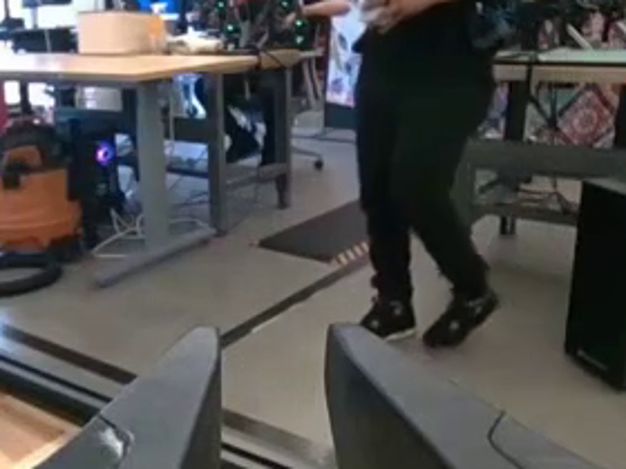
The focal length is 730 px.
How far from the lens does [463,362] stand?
2.398 m

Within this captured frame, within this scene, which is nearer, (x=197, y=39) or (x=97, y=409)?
(x=97, y=409)

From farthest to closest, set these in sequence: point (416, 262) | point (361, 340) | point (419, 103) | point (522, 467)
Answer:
point (416, 262) > point (419, 103) > point (361, 340) > point (522, 467)

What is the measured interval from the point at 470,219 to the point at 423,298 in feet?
1.509

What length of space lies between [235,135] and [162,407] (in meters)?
3.947

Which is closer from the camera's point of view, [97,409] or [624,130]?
[97,409]

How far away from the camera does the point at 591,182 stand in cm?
220.2

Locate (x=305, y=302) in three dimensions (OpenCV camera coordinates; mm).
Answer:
(-39, 267, 2875)

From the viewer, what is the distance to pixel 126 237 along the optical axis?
348.9 centimetres

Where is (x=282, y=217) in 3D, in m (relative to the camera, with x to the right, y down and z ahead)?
(-0.172, -0.089, 3.920)

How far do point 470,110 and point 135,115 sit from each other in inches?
62.76

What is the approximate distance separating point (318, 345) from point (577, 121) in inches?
85.98

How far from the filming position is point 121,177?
3.649 meters

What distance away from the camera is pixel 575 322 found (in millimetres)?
2353

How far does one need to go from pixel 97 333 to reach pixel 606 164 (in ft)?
5.931

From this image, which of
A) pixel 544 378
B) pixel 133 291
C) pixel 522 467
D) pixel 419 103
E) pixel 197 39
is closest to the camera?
pixel 522 467

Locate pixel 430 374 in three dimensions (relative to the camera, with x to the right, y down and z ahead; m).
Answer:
(0.014, 0.017, 0.091)

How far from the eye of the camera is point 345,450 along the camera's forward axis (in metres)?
0.098

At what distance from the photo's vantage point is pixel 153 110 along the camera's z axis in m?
3.073

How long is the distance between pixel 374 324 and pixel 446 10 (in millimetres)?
1124

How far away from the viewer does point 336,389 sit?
0.341 feet

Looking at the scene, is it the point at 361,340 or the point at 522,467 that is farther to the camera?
the point at 361,340

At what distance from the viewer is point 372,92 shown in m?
2.082
